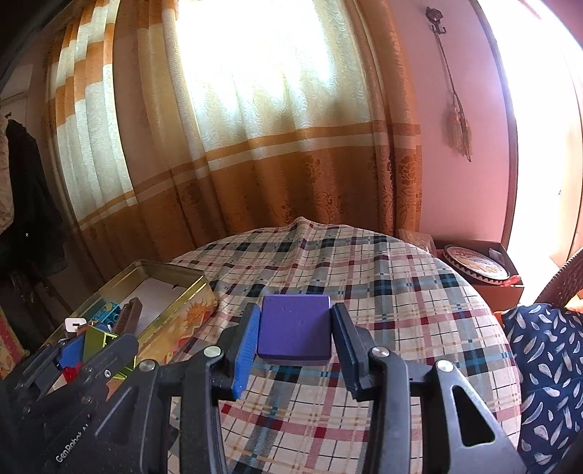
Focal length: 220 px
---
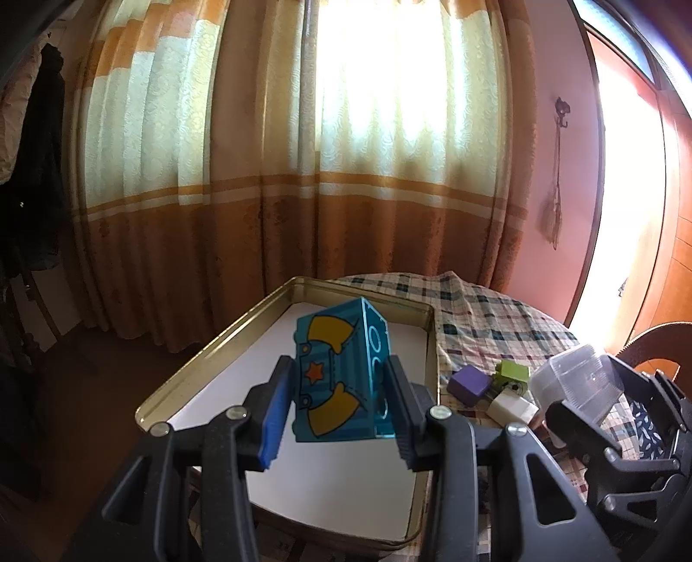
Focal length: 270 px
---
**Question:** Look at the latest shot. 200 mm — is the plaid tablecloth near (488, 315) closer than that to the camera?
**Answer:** no

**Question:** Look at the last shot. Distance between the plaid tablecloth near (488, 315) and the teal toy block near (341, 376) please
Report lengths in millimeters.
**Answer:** 388

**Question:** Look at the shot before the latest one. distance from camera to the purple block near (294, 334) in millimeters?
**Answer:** 109

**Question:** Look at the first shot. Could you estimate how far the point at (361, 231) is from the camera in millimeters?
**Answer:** 362

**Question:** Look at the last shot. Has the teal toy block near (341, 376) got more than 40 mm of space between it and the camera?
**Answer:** yes

